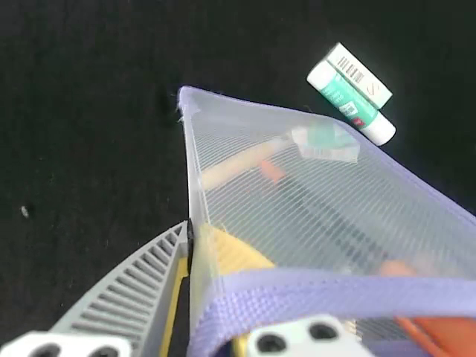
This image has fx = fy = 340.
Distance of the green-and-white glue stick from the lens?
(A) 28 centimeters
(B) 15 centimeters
A
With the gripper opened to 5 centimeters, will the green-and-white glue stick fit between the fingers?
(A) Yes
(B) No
A
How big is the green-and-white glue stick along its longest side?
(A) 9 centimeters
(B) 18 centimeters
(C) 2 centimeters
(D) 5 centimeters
A
